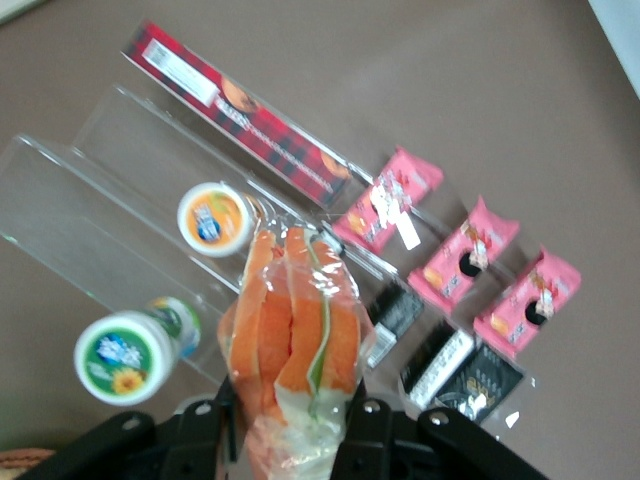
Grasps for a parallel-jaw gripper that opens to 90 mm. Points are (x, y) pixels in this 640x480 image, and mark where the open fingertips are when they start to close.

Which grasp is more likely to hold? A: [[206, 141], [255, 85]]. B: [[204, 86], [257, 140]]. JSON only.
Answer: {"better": "A", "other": "too_narrow"}

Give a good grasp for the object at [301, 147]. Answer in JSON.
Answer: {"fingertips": [[224, 149], [263, 96]]}

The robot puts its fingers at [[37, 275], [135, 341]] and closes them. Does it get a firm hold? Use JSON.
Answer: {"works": false, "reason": "finger_hits_object"}

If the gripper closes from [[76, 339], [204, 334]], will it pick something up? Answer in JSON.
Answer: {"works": true}

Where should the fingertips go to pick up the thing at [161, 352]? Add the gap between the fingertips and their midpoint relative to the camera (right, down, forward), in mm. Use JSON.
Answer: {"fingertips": [[109, 300], [173, 393]], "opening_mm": 79, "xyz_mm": [-128, 75, 268]}

